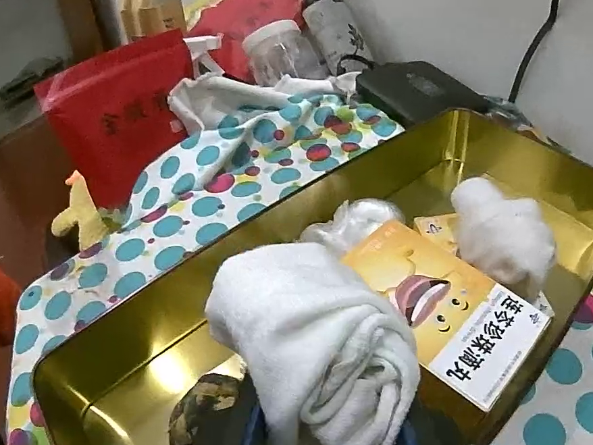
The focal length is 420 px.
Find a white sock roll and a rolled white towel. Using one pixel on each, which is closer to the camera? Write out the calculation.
White sock roll: pixel (502, 231), depth ≈ 17.1 cm
Rolled white towel: pixel (320, 346), depth ≈ 9.3 cm
Comparison: 9.3 < 17.1
Closer to the camera: rolled white towel
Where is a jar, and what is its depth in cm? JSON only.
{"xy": [276, 53], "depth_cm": 40.7}
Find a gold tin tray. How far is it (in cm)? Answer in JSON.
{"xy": [111, 387], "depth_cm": 19.8}
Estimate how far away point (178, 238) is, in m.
0.289
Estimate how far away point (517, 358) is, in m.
0.137
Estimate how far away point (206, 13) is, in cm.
52.1
